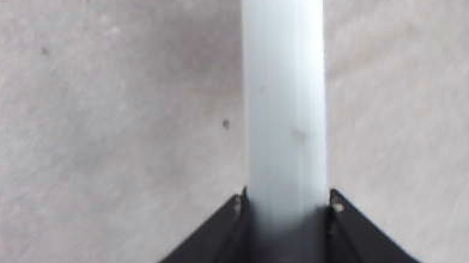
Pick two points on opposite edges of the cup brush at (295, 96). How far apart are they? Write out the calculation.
Real span ≈ 1.7 cm
Endpoints: (244, 98), (324, 96)
Apparent span = √((324 - 244)² + (98 - 96)²) = 80 px
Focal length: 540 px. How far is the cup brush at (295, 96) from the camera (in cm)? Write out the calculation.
Depth = focal length · real span / apparent span = 540 · 1.7 / 80 = 11.5 cm
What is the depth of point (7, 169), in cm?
32.3
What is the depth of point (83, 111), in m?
0.334
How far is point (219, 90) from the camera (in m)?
0.341
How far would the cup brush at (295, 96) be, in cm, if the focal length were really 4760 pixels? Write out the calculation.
Depth = focal length · real span / apparent span = 4760 · 1.7 / 80 = 101.2 cm
